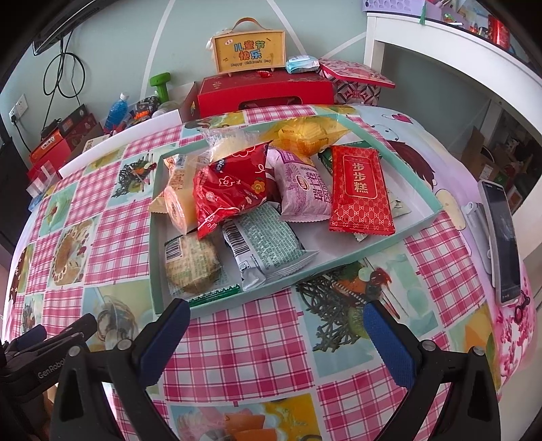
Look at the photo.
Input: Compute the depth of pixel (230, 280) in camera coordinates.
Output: 6.6 inches
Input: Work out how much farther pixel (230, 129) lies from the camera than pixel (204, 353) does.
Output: 3.6 inches
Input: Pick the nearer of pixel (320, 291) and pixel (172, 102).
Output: pixel (320, 291)
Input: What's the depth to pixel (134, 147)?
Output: 12.3 inches
